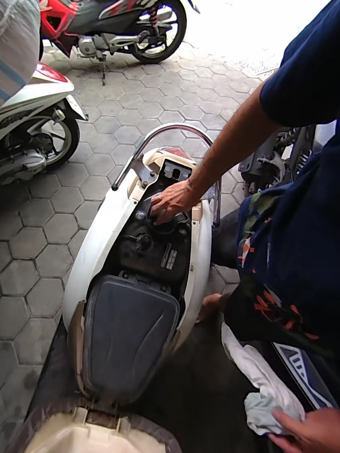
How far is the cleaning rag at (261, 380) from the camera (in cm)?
59.8
